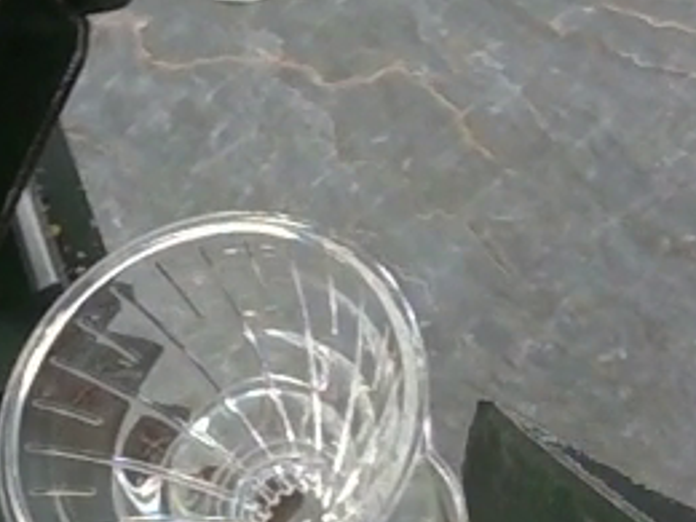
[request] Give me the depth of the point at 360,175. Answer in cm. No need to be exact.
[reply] approx. 55 centimeters
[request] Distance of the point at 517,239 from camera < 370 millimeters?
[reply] no
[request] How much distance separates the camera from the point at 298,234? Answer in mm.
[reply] approx. 285 millimeters
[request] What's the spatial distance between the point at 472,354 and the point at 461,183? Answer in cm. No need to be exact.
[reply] approx. 9 centimeters
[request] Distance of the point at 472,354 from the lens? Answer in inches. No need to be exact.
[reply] approx. 19 inches
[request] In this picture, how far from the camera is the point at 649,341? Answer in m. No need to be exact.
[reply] approx. 0.47 meters
